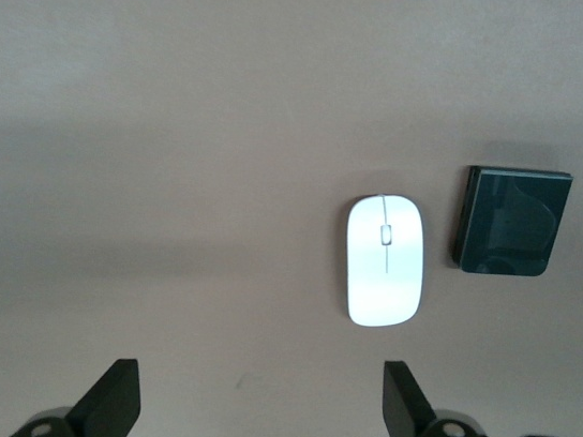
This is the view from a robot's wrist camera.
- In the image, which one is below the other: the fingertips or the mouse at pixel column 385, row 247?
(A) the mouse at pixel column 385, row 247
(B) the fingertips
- B
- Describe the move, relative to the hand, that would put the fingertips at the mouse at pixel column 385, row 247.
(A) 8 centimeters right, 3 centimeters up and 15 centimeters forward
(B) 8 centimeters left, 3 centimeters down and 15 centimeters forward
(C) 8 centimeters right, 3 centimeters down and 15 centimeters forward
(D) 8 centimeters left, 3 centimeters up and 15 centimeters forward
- A
